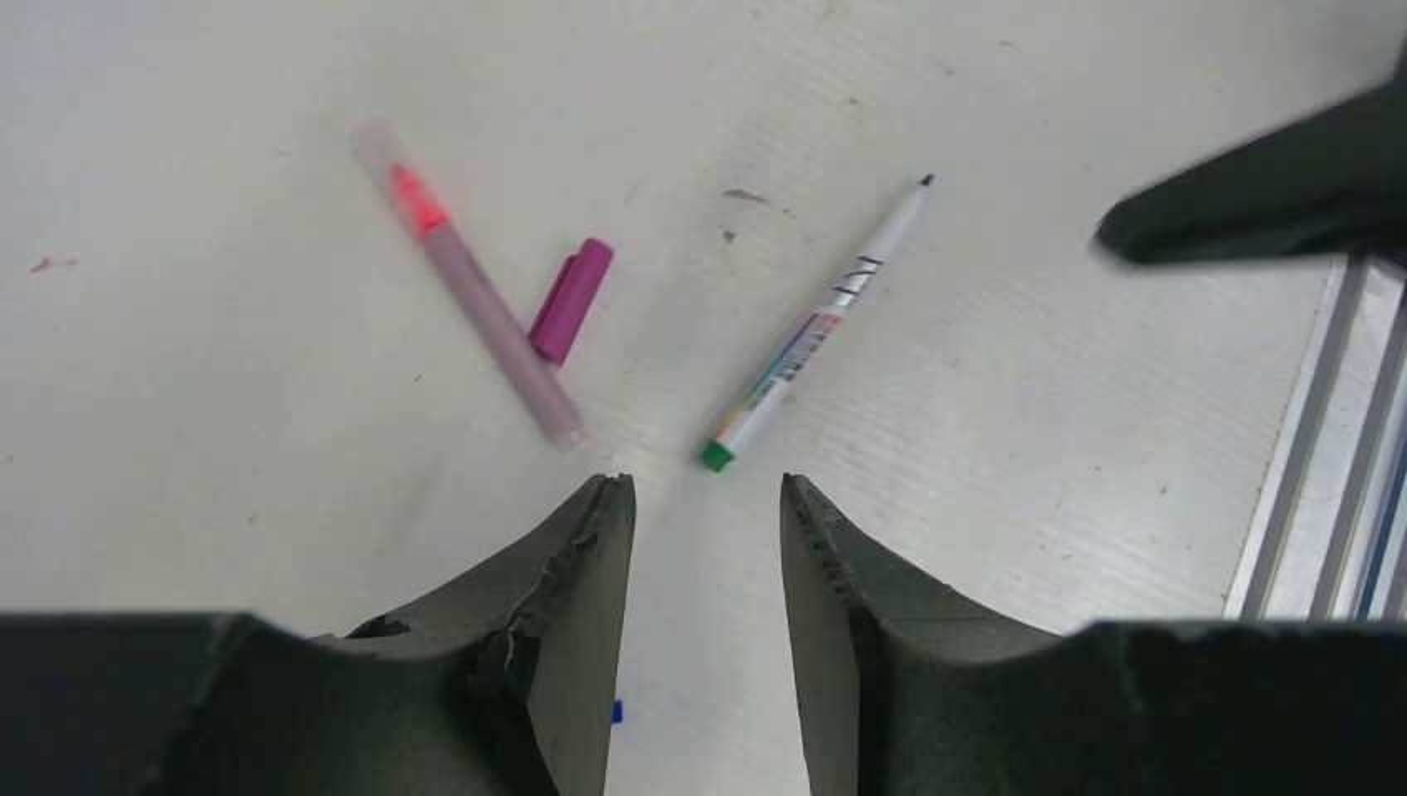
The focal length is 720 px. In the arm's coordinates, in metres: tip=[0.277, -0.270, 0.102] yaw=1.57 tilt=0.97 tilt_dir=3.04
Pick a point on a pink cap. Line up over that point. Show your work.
Pink cap: pixel (583, 269)
Going straight down, the gripper lands at: (667, 483)
Error right in the image ≈ -0.028 m
Error up in the image ≈ 0.068 m
Image right, in the arm's axes = (cos(yaw), sin(yaw)) = (cos(1.57), sin(1.57)) = (0.001, 1.000)
Image up, in the arm's axes = (-sin(yaw), cos(yaw)) = (-1.000, 0.001)
Move = error right · image right + error up · image up = -0.028 · (0.001, 1.000) + 0.068 · (-1.000, 0.001) = (-0.068, -0.028) m
Target = tip + move = (0.277, -0.270) + (-0.068, -0.028) = (0.209, -0.298) m
Distance to move = √((-0.068)² + (-0.028)²) = 0.074 m
Lined up already (within 0.02 m)? 0.074 ≥ 0.02, so no
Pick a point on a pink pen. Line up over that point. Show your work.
Pink pen: pixel (379, 150)
Going straight down, the gripper lands at: (667, 483)
Error right in the image ≈ -0.095 m
Error up in the image ≈ 0.107 m
Image right, in the arm's axes = (cos(yaw), sin(yaw)) = (cos(1.57), sin(1.57)) = (0.001, 1.000)
Image up, in the arm's axes = (-sin(yaw), cos(yaw)) = (-1.000, 0.001)
Move = error right · image right + error up · image up = -0.095 · (0.001, 1.000) + 0.107 · (-1.000, 0.001) = (-0.107, -0.095) m
Target = tip + move = (0.277, -0.270) + (-0.107, -0.095) = (0.170, -0.365) m
Distance to move = √((-0.107)² + (-0.095)²) = 0.143 m
Lined up already (within 0.02 m)? 0.143 ≥ 0.02, so no
